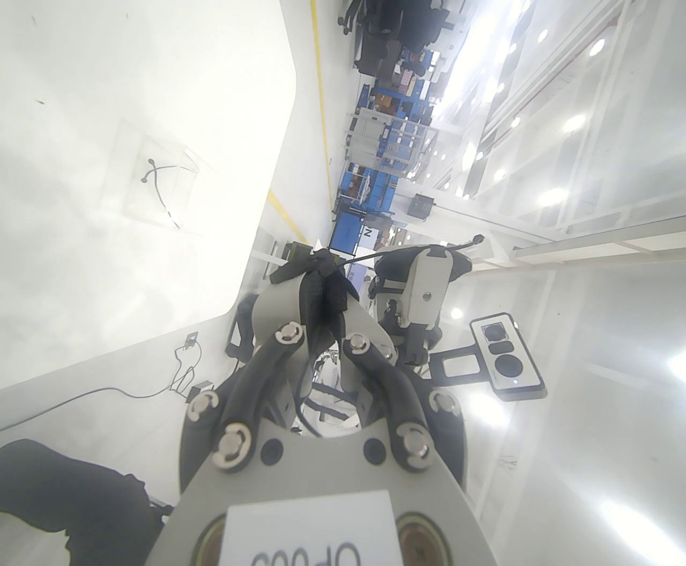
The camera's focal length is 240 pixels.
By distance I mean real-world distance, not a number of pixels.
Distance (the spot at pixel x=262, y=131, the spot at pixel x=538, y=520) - 16.7 feet
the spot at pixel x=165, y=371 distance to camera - 5.1 feet
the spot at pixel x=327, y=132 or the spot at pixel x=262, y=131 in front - the spot at pixel x=262, y=131
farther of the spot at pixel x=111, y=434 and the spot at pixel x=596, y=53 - the spot at pixel x=596, y=53
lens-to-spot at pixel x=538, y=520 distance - 10.0 feet
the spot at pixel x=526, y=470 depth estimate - 10.9 feet
